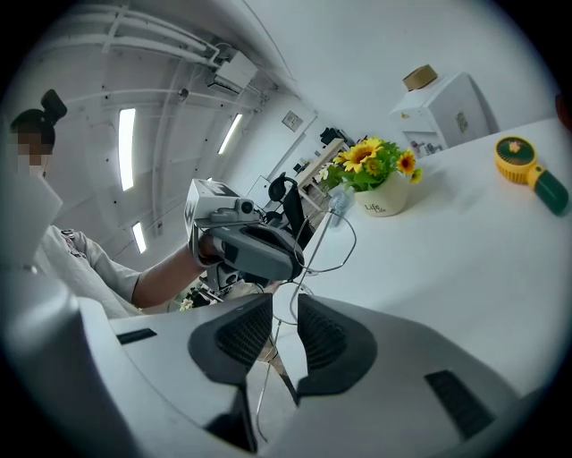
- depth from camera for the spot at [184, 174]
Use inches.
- 139.1 in
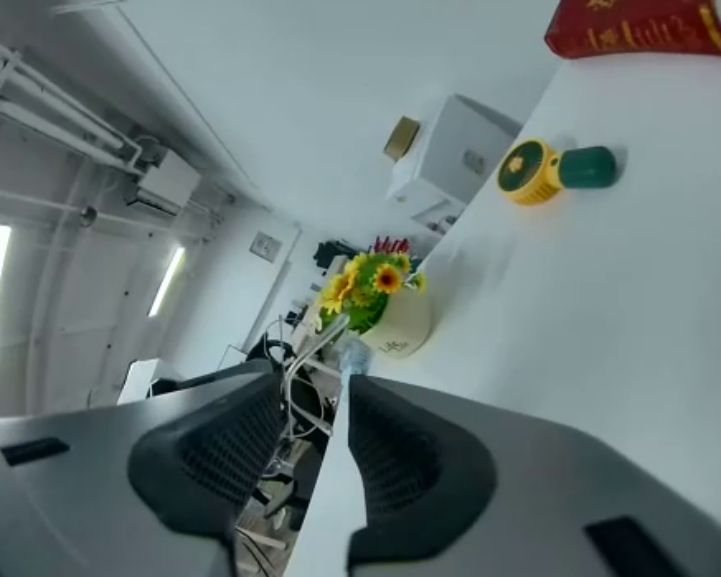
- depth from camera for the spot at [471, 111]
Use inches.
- 23.8 in
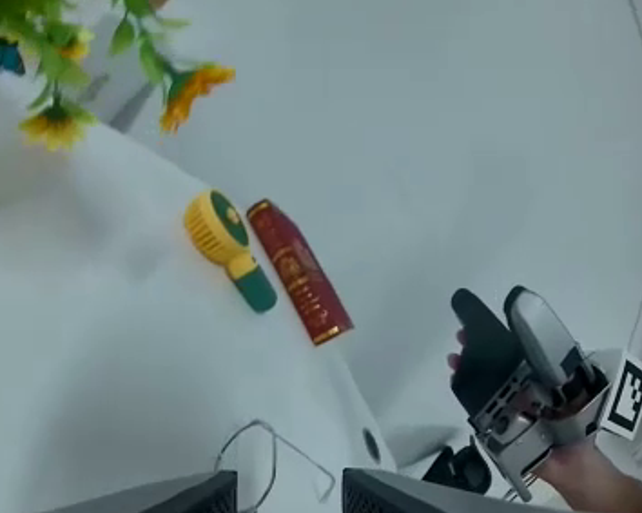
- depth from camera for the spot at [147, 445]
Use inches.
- 4.0 in
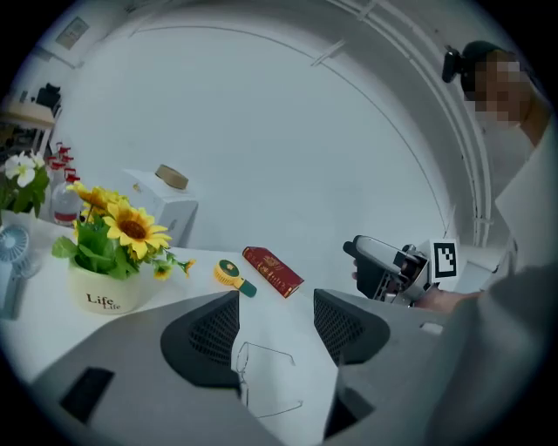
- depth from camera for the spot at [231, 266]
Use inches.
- 14.6 in
